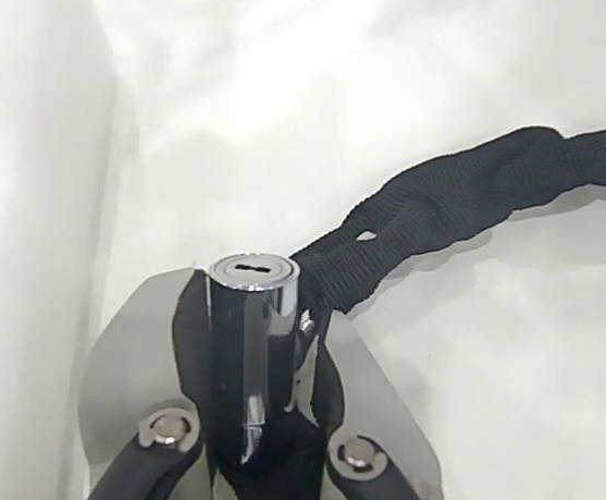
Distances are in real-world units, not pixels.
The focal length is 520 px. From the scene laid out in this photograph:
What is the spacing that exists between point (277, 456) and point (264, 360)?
2.3 centimetres

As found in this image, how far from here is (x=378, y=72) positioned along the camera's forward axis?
18.5 centimetres

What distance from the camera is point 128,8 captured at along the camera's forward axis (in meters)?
0.201

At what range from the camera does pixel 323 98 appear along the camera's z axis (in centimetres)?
18.1

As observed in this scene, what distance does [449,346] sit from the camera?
0.470 ft

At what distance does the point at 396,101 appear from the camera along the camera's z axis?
7.06 inches

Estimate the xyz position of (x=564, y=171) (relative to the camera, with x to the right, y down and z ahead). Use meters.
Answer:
(0.065, -0.019, 0.137)

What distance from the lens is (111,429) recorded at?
8.4 cm

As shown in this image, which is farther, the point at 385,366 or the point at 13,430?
the point at 385,366

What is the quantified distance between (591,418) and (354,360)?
0.074m

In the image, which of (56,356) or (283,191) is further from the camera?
(283,191)

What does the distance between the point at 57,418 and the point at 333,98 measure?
0.130m

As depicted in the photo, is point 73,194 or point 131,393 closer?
point 131,393

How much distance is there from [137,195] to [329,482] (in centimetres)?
11.9

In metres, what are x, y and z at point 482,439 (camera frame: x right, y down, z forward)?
(0.047, 0.049, 0.132)

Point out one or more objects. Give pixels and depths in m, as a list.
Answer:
- lock (249,351): 0.105 m
- keyhole (254,268): 0.109 m

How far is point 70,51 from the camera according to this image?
14.8 cm

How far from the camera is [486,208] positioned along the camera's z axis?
137 millimetres
